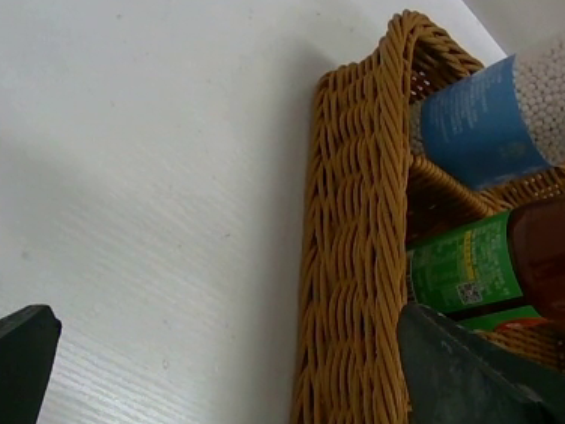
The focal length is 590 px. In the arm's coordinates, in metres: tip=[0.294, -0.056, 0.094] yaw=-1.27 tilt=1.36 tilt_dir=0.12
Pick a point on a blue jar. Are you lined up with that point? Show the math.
Blue jar: pixel (525, 110)
Going straight down, the gripper lands at: (78, 372)
Gap right in the image ≈ 0.150 m
Gap up in the image ≈ 0.122 m
Image right, in the arm's axes = (cos(yaw), sin(yaw)) = (cos(-1.27), sin(-1.27)) = (0.296, -0.955)
Image up, in the arm's axes = (-sin(yaw), cos(yaw)) = (0.955, 0.296)
Move = gap right * image right + gap up * image up = 0.150 * (0.296, -0.955) + 0.122 * (0.955, 0.296) = (0.161, -0.107) m
Goal = tip + move = (0.294, -0.056) + (0.161, -0.107) = (0.455, -0.163) m
Length of the move = sqrt(0.161^2 + (-0.107)^2) = 0.193 m
Lined up (within 0.02 m)? 0.193 >= 0.02, so no
